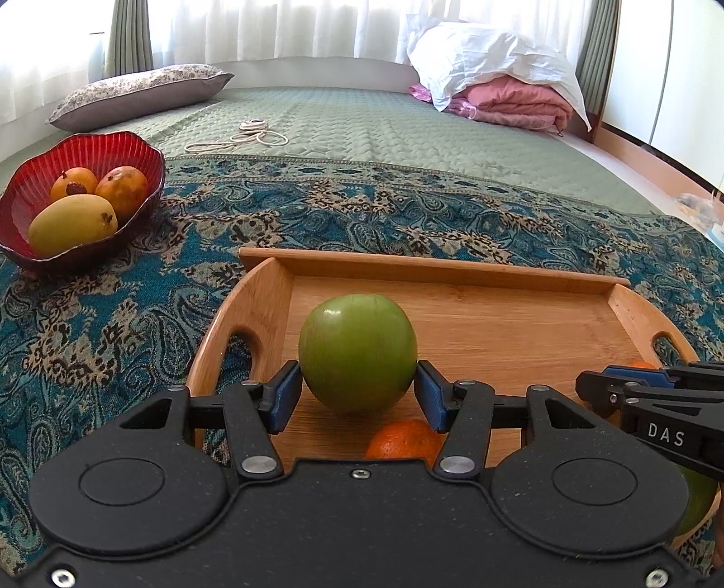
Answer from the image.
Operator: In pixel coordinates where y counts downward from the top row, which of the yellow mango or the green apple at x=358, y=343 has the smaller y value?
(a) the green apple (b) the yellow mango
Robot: (b) the yellow mango
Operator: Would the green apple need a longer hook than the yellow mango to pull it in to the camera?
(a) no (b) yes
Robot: (a) no
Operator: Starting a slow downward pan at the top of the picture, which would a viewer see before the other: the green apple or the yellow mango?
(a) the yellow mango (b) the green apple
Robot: (a) the yellow mango
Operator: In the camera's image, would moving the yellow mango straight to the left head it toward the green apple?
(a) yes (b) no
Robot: (b) no
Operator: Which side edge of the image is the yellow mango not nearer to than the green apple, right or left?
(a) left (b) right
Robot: (b) right
